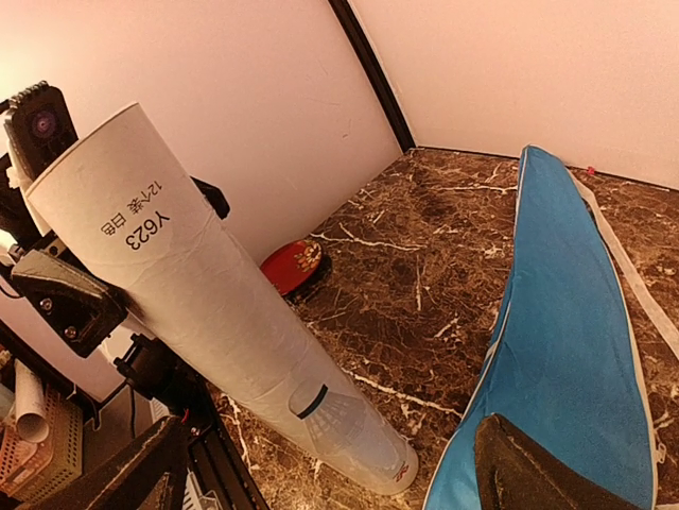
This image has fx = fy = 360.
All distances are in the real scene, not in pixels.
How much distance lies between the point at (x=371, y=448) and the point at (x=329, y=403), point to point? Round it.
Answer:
~8 centimetres
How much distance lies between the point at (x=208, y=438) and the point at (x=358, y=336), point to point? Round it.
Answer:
~28 centimetres
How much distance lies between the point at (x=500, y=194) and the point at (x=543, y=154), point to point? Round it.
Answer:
~11 centimetres
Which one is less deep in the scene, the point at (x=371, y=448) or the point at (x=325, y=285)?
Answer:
The point at (x=371, y=448)
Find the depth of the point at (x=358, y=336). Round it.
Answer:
~51 centimetres
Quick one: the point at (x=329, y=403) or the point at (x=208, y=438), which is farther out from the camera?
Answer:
The point at (x=208, y=438)
